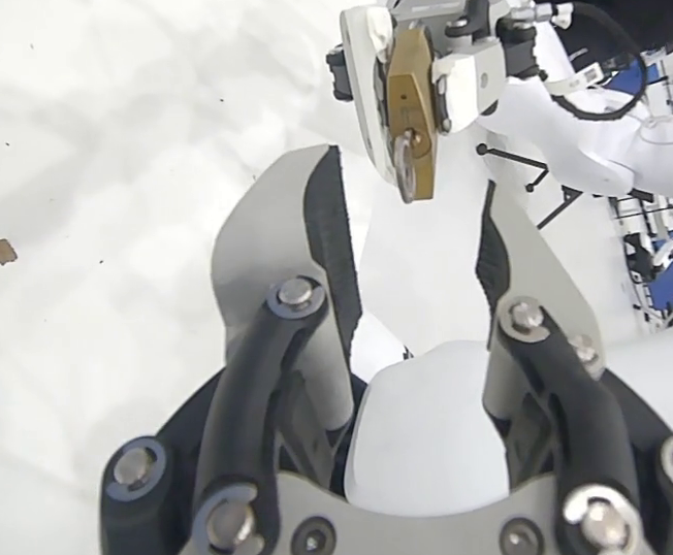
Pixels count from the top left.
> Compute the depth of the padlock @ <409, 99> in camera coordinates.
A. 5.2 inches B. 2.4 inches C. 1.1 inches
A
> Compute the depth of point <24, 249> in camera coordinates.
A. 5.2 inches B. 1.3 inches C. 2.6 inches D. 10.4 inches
D
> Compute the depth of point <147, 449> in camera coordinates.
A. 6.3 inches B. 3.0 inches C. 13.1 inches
B
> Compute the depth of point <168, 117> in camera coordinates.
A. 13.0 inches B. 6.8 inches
A
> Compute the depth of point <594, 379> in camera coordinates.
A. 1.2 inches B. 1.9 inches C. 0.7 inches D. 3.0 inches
D
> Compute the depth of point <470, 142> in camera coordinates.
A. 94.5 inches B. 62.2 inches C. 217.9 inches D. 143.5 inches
A
